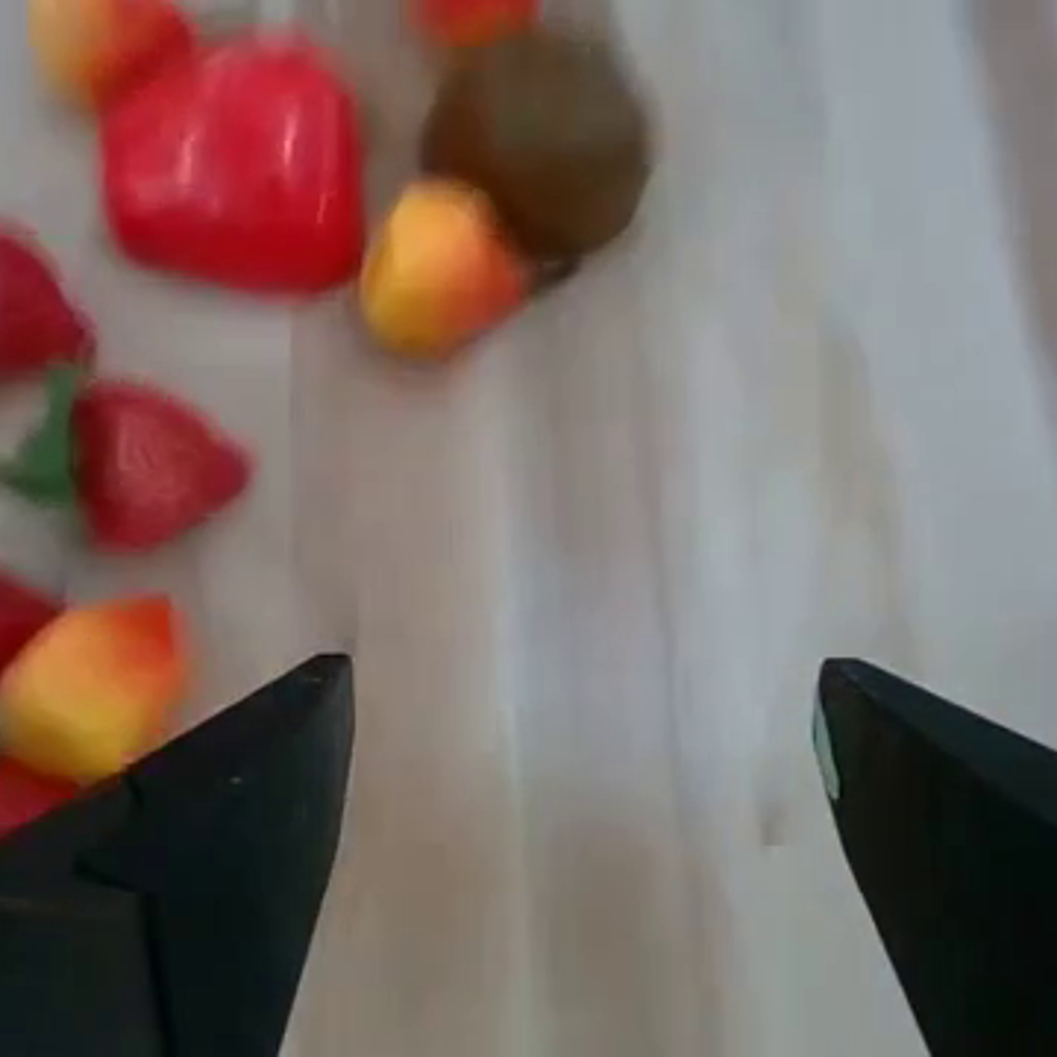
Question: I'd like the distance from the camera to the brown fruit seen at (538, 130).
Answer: 7.6 in, roughly.

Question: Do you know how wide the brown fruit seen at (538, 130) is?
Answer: 1.9 in wide.

